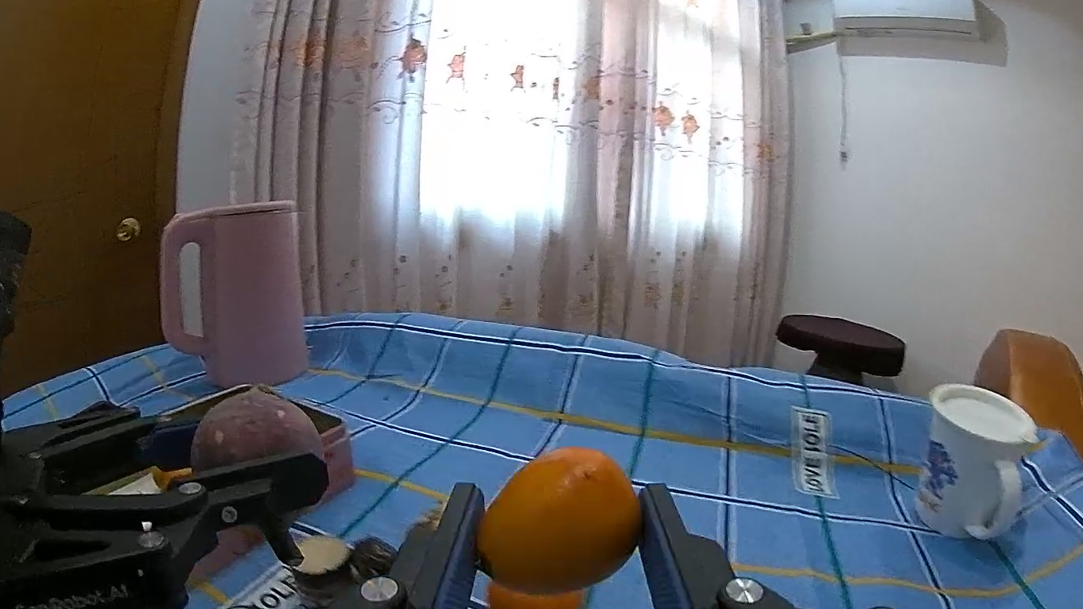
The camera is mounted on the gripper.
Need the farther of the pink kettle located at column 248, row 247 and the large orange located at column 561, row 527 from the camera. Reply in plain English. In this photo, of the pink kettle located at column 248, row 247 and the large orange located at column 561, row 527, the more distant one is the pink kettle.
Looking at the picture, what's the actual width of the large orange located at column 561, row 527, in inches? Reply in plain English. The span of the large orange located at column 561, row 527 from edge to edge is 1.2 inches.
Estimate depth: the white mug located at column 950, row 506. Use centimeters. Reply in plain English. From the viewpoint of this photo, the white mug located at column 950, row 506 is 26.7 centimeters away.
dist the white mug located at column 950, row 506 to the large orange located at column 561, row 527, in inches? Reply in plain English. The white mug located at column 950, row 506 and the large orange located at column 561, row 527 sit about 13.6 inches from each other.
